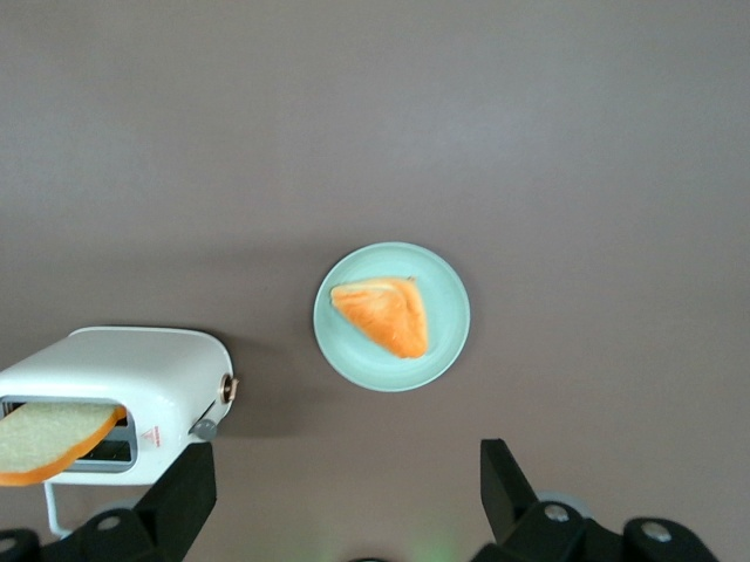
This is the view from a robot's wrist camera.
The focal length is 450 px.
- A hand sweeping in sideways from the left side of the frame would come level with which one first, the toaster or the triangular pastry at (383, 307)?
= the toaster
- Seen from the camera, does reaching the toaster from its right put the hand between the triangular pastry and the toaster?
= yes
